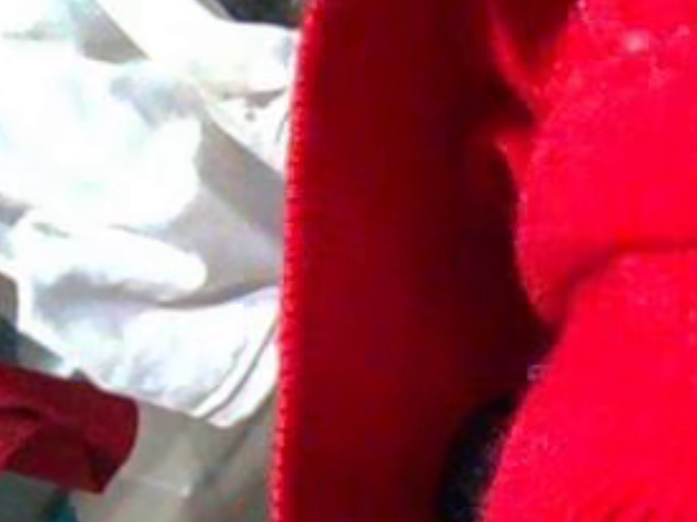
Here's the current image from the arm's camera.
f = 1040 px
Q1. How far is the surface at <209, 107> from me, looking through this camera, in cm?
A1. Roughly 38.4 centimetres from the viewpoint.

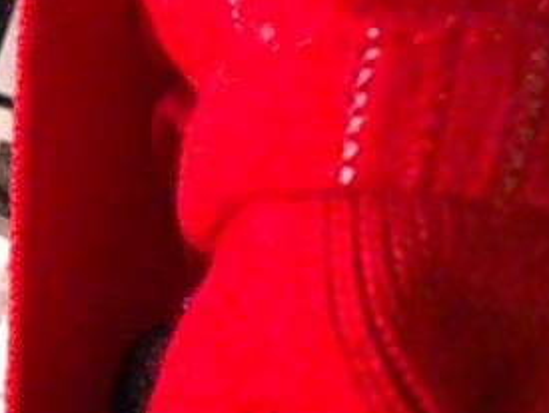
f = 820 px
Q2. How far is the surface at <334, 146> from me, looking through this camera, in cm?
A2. Roughly 5.4 centimetres from the viewpoint.

